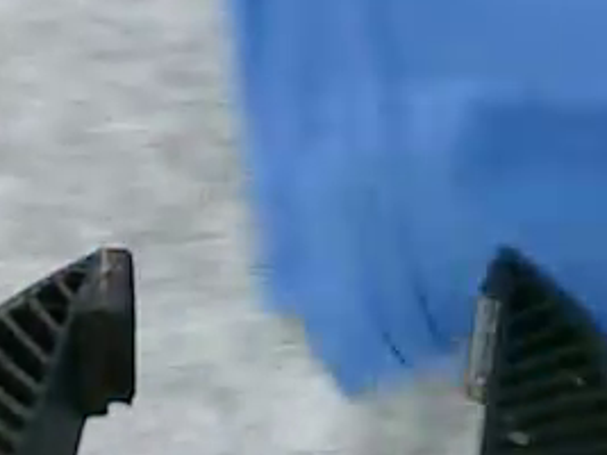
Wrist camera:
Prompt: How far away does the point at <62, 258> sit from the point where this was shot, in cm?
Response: 19.0 centimetres.

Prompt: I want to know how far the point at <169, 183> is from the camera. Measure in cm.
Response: 18.4 centimetres.

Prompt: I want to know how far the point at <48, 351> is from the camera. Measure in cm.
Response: 11.3 centimetres.

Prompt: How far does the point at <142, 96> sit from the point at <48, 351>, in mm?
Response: 80 millimetres.

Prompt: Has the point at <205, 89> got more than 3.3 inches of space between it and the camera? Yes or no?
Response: Yes.

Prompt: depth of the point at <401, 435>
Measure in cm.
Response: 18.0 centimetres.

